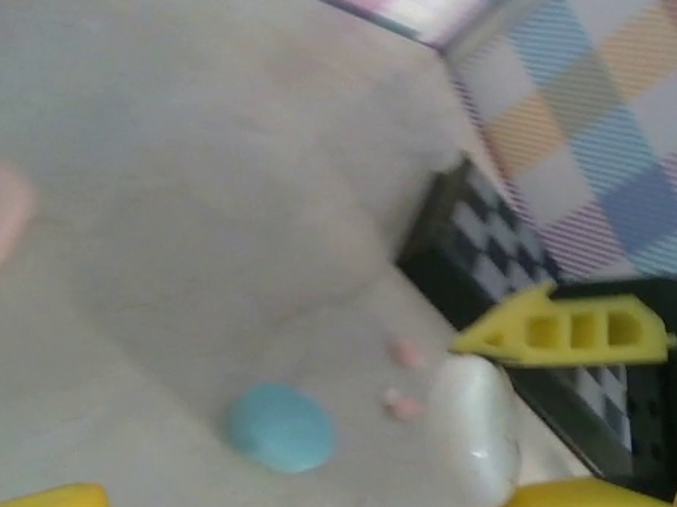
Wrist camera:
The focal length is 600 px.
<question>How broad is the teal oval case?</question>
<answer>6.2cm</answer>
